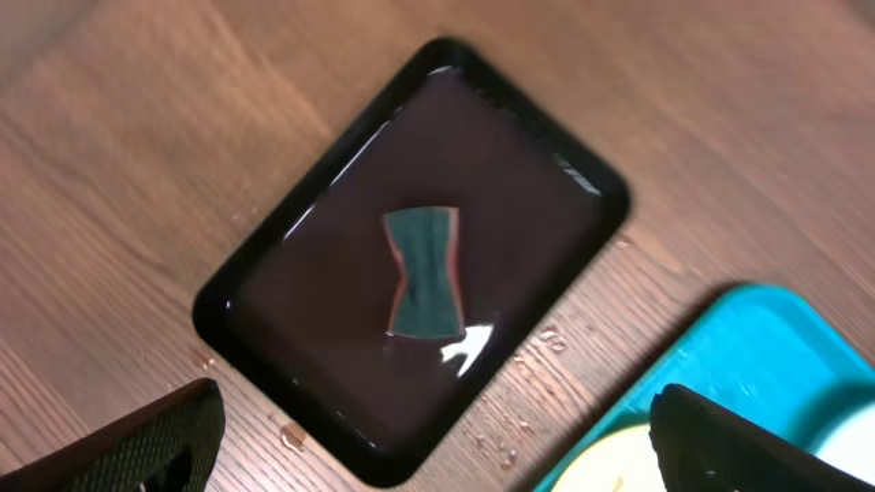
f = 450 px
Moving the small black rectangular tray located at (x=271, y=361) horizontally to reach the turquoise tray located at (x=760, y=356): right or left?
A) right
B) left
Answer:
A)
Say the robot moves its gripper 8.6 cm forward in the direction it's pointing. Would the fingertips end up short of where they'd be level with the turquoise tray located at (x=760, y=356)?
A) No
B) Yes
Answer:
B)
